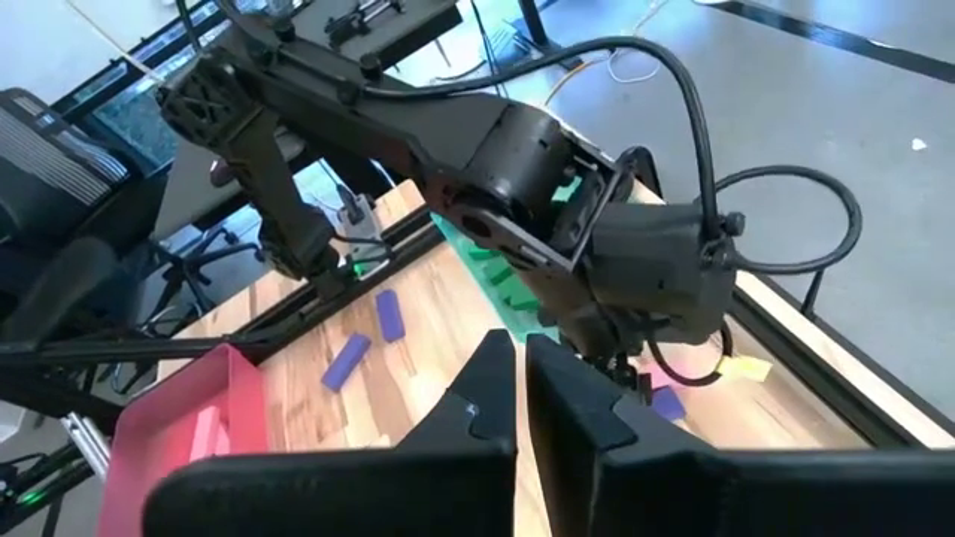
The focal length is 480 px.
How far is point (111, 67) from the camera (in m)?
2.610
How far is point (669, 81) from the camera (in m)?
2.003
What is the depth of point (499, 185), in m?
0.247
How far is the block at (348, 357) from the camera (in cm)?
57.9
